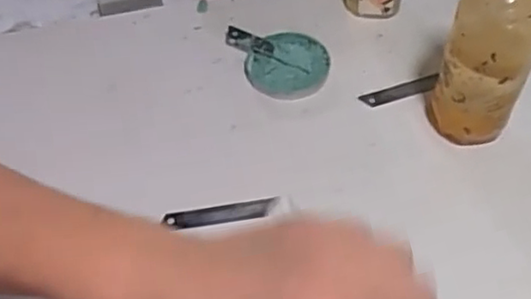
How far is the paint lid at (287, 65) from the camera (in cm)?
64.3
